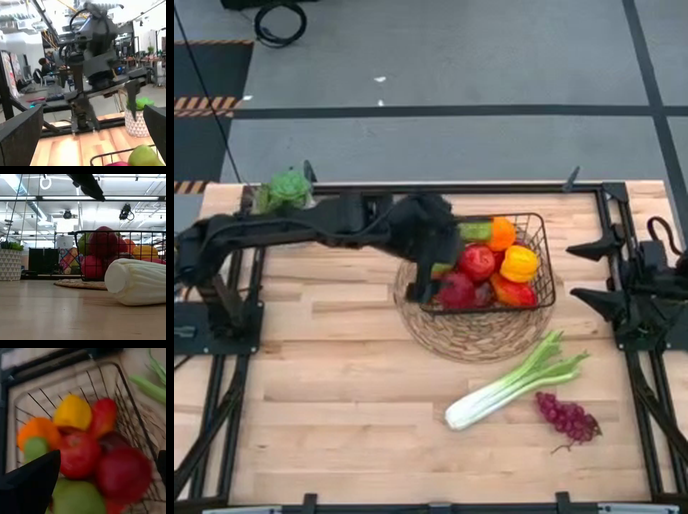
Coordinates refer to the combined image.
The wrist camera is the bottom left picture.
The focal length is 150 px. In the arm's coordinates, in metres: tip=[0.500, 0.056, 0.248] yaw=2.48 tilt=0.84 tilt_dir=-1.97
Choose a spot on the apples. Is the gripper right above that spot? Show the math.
Apples: at (123, 473)
Where the gripper would land: (126, 477)
Gap right in the picture: about -0.003 m
Gap up in the picture: about 0.005 m
Picture right, in the arm's axes = (cos(yaw), sin(yaw)) = (cos(2.48), sin(2.48)) = (-0.789, 0.614)
Picture up, in the arm's axes = (-sin(yaw), cos(yaw)) = (-0.614, -0.789)
Move = gap right * picture right + gap up * picture up = -0.003 * (-0.789, 0.614) + 0.005 * (-0.614, -0.789) = (-0.001, -0.006) m
Goal = tip + move = (0.500, 0.056) + (-0.001, -0.006) = (0.499, 0.050) m
Distance to move = sqrt((-0.001)^2 + (-0.006)^2) = 0.006 m
Lined up (within 0.02 m)? 0.006 < 0.02, so yes
